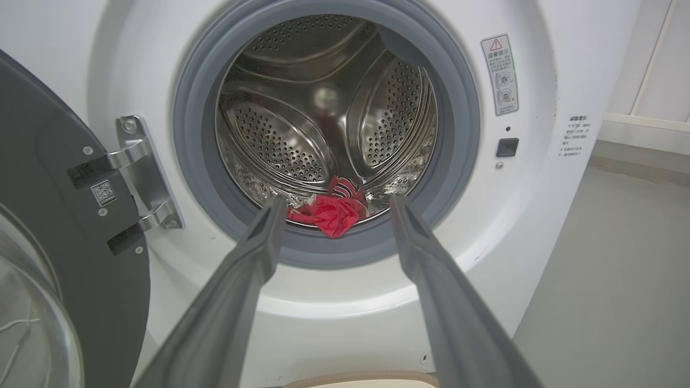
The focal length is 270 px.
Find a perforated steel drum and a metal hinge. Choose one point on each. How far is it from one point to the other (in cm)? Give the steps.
Perforated steel drum: pixel (326, 115), depth ≈ 67.4 cm
Metal hinge: pixel (132, 159), depth ≈ 26.9 cm
Difference in the image plane ≈ 23.3 cm
Depth difference = 67.4 − 26.9 = 40.5 cm
Distance = √(difference in the image plane² + depth difference²) = √(23.3² + 40.5²) = 46.7 cm
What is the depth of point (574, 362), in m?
0.512
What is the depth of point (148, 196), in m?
0.309
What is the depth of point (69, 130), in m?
0.213
